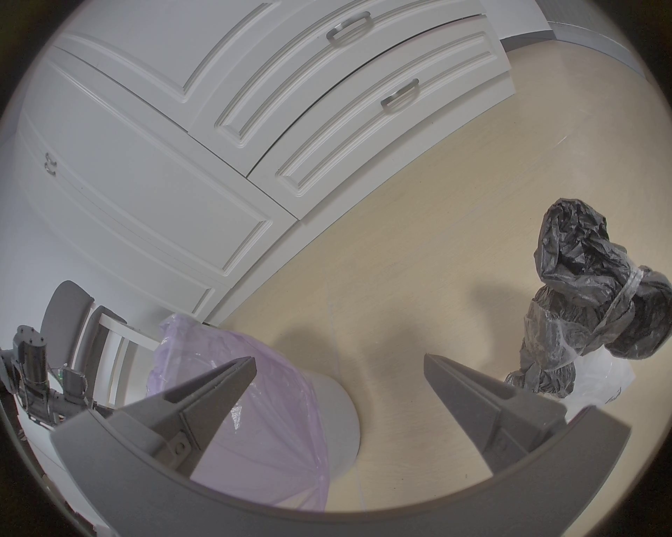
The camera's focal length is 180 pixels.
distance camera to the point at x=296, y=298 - 46.8 centimeters
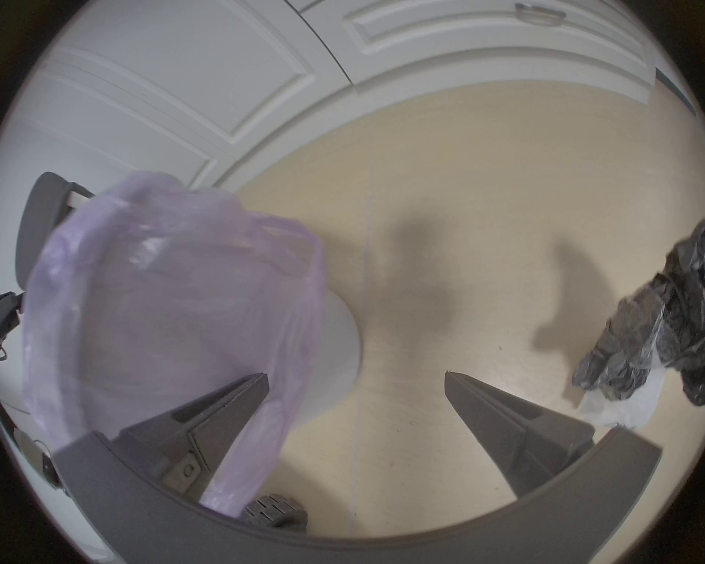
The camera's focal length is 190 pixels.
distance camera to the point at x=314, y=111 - 34.1 centimeters
